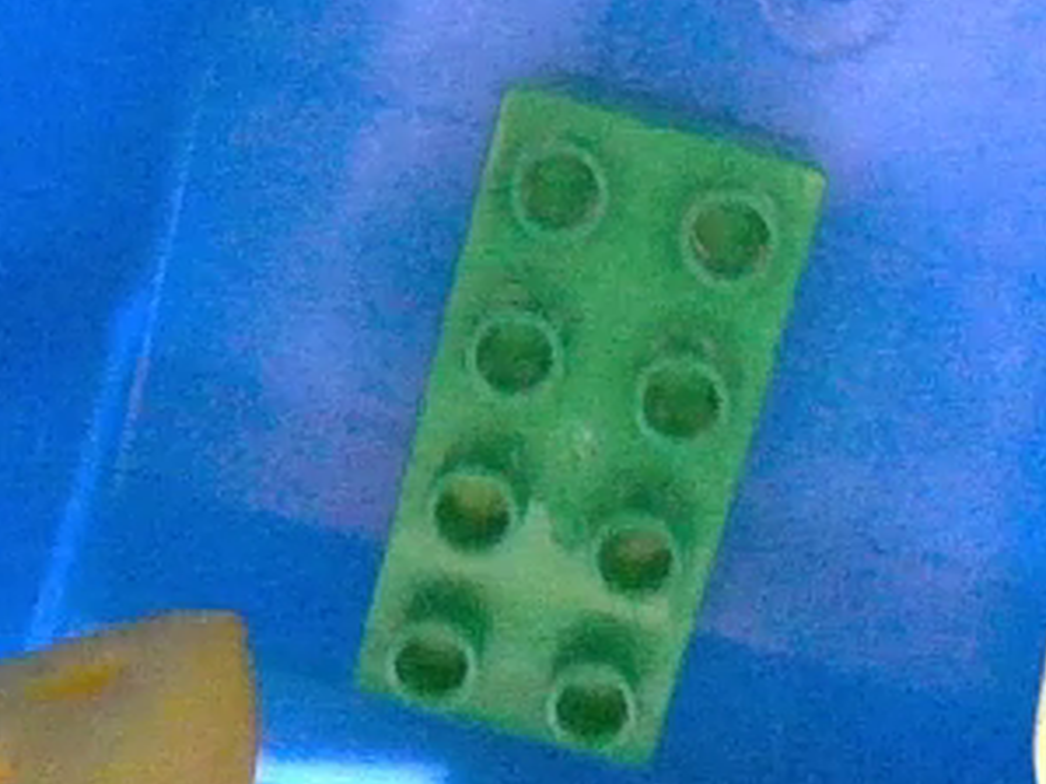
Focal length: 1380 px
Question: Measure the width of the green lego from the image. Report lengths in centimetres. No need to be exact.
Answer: In reality, the green lego is 3 cm wide.

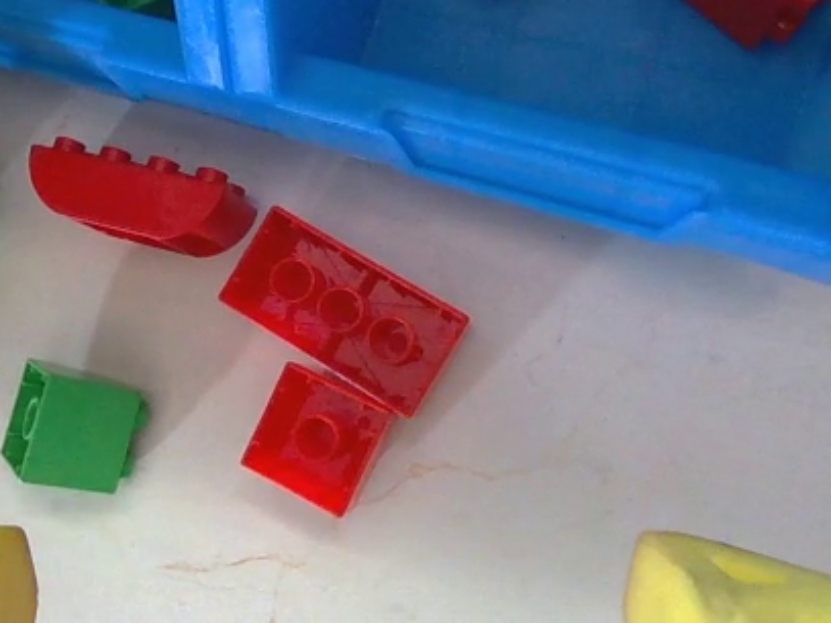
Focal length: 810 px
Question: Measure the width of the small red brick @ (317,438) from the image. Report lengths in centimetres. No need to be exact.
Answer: In reality, the small red brick @ (317,438) is 3 cm wide.

